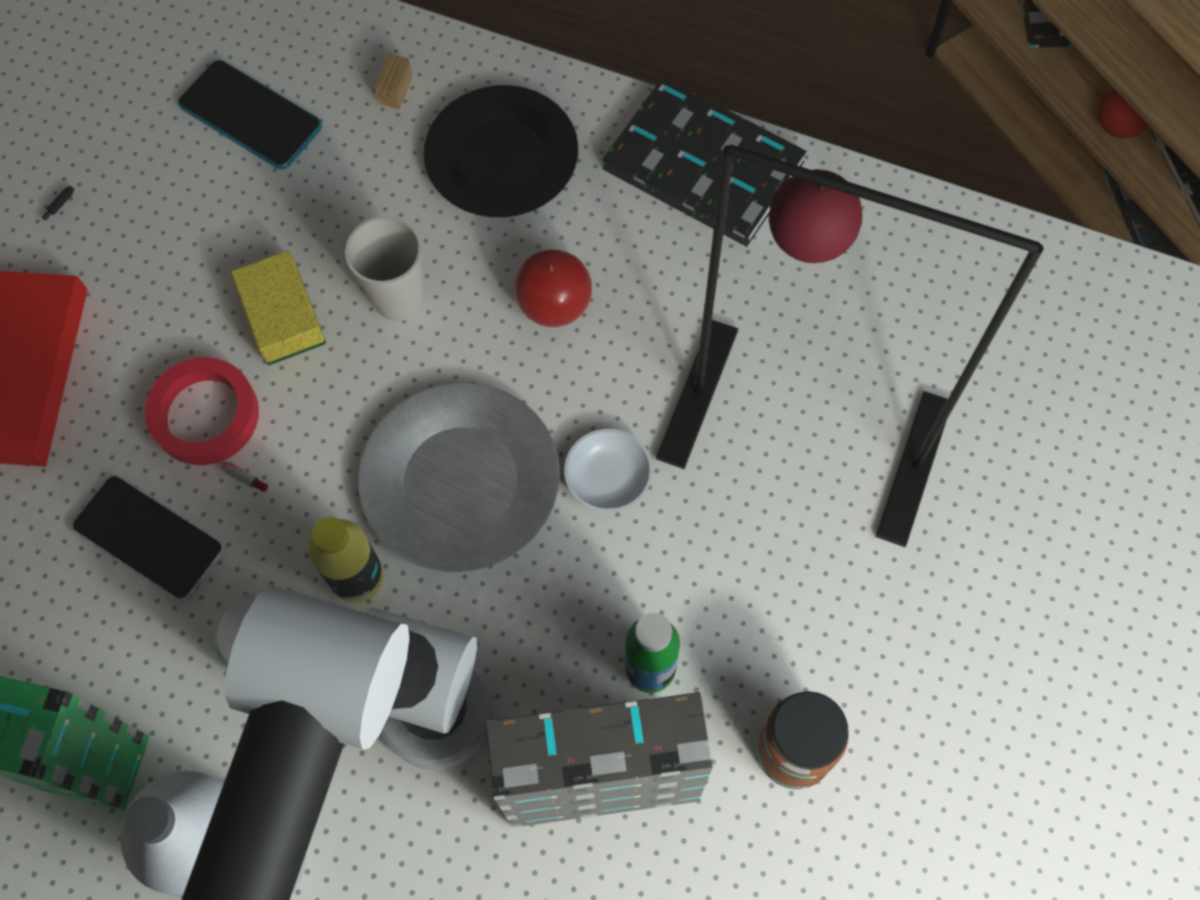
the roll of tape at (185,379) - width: 0.3 feet.
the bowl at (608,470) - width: 0.3 feet.
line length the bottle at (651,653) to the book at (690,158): 1.9 feet.
